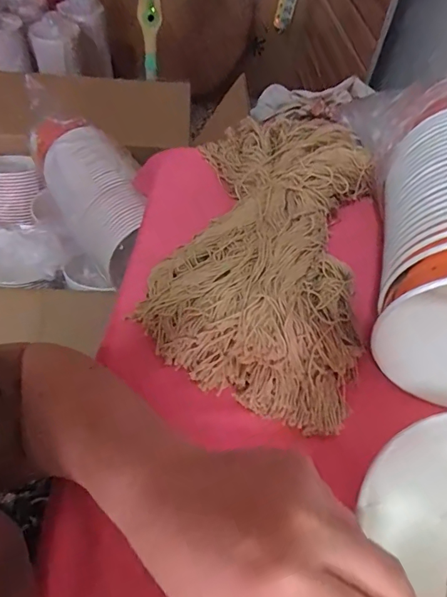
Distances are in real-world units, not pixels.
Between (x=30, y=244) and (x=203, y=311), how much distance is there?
2.048 feet

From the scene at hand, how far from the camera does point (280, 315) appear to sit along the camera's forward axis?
0.386 metres

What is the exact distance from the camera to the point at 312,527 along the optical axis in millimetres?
168

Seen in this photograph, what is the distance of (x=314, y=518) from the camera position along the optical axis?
0.170 m

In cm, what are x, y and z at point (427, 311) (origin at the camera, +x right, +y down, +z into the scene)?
(22.5, 1.4, 48.8)

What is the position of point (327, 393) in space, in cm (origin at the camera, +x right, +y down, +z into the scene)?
(9.0, 8.2, 38.1)

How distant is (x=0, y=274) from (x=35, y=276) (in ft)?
0.387

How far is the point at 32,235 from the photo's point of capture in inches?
34.83

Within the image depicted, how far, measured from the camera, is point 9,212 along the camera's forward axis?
1.116 metres

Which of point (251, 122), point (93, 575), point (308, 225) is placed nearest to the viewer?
point (93, 575)

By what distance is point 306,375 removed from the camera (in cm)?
38.1

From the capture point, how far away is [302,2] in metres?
2.078

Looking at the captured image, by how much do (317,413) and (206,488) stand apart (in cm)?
19.9

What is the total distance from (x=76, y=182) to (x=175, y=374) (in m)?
0.570

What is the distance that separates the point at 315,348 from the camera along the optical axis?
379 millimetres

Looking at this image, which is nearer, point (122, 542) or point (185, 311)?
point (122, 542)

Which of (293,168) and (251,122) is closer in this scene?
(293,168)

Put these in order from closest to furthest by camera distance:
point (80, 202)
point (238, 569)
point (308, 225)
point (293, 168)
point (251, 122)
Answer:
point (238, 569), point (308, 225), point (293, 168), point (251, 122), point (80, 202)

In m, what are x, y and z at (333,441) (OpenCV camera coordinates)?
(0.092, 0.119, 0.370)

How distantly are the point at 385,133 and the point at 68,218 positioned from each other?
59.3cm

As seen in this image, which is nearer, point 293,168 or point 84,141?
point 293,168

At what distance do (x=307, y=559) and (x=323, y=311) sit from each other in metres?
0.265

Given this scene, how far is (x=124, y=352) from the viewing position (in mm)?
421
